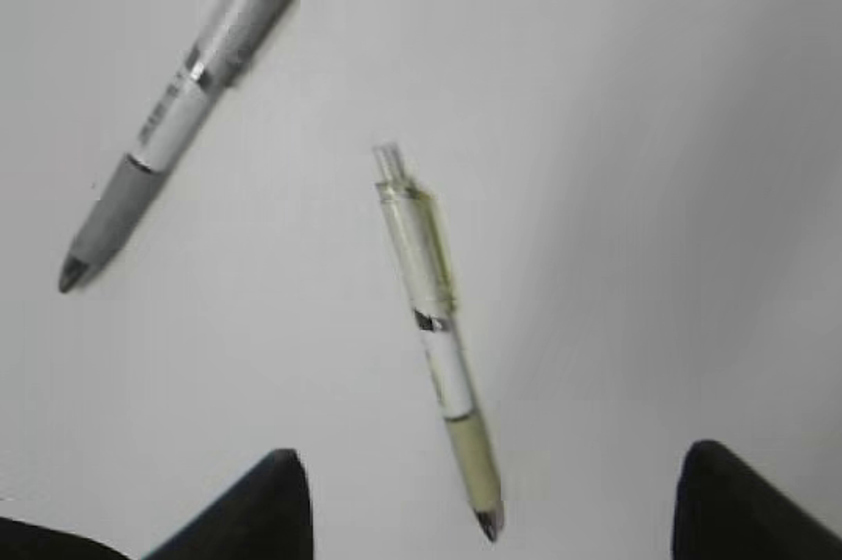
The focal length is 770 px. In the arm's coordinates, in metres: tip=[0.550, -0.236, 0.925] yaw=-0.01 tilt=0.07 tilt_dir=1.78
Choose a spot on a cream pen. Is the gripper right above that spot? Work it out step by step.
Cream pen: pixel (438, 337)
Going straight down, the gripper lands at: (495, 271)
Gap right in the picture ≈ -0.019 m
Gap up in the picture ≈ -0.020 m
Picture right, in the arm's axes = (cos(yaw), sin(yaw)) = (cos(-0.01), sin(-0.01)) = (1.000, -0.010)
Picture up, in the arm's axes = (-sin(yaw), cos(yaw)) = (0.010, 1.000)
Move = gap right × picture right + gap up × picture up = -0.019 × (1.000, -0.010) + (-0.020) × (0.010, 1.000) = (-0.019, -0.020) m
New position = tip + move = (0.550, -0.236) + (-0.019, -0.020) = (0.531, -0.256) m
Distance to move = √((-0.019)² + (-0.020)²) = 0.028 m
Lined up (within 0.02 m)? 0.028 ≥ 0.02, so no
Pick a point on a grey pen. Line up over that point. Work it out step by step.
Grey pen: pixel (165, 133)
Going straight down, the gripper lands at: (495, 271)
Gap right in the picture ≈ -0.099 m
Gap up in the picture ≈ 0.045 m
Picture right, in the arm's axes = (cos(yaw), sin(yaw)) = (cos(-0.01), sin(-0.01)) = (1.000, -0.010)
Picture up, in the arm's axes = (-sin(yaw), cos(yaw)) = (0.010, 1.000)
Move = gap right × picture right + gap up × picture up = -0.099 × (1.000, -0.010) + 0.045 × (0.010, 1.000) = (-0.099, 0.046) m
New position = tip + move = (0.550, -0.236) + (-0.099, 0.046) = (0.451, -0.190) m
Distance to move = √((-0.099)² + 0.046²) = 0.109 m
Lined up already (within 0.02 m)? 0.109 ≥ 0.02, so no
